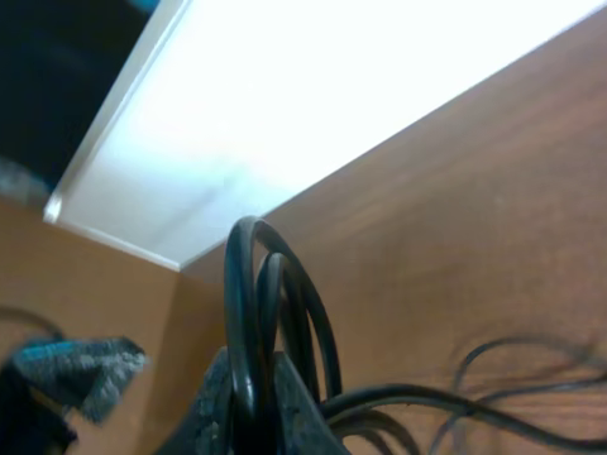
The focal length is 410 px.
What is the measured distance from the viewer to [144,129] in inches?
27.70

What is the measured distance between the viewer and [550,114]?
48.5 centimetres

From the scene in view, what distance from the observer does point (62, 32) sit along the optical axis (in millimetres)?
1127

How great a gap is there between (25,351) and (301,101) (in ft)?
1.70

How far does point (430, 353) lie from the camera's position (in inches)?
18.75

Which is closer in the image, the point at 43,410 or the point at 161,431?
the point at 43,410

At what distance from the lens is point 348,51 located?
554mm

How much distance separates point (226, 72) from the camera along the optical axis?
592 mm

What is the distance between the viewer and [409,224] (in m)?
0.58

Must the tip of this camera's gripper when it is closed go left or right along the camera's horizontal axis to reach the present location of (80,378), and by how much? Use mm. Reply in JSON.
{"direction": "left", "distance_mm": 111}

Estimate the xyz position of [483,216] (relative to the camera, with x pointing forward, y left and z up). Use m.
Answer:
(0.496, -0.206, 0.013)

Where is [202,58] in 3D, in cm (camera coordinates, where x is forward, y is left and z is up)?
(57.5, 14.5, 24.2)

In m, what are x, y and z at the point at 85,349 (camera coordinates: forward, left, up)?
(0.201, 0.113, -0.063)

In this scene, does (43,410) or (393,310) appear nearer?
(43,410)

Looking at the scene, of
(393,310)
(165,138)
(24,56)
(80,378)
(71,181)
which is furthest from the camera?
(24,56)

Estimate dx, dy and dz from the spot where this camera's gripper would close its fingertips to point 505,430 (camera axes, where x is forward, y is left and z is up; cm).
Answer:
(29.5, -19.1, -14.9)

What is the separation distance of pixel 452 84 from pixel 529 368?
384 millimetres

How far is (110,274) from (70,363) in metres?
0.94

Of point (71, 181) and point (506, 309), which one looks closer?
point (506, 309)

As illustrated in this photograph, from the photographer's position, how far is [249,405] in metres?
0.07

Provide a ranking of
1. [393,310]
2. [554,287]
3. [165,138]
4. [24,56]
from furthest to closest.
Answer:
[24,56]
[165,138]
[393,310]
[554,287]

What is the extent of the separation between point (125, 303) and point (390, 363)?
787mm

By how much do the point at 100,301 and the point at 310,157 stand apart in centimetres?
67.1

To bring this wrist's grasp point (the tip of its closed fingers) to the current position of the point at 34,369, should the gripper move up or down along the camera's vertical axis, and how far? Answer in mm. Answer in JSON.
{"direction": "down", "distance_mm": 41}

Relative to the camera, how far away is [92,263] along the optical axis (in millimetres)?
1023

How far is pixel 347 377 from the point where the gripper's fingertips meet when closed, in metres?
0.49

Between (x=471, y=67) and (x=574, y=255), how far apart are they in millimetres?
290
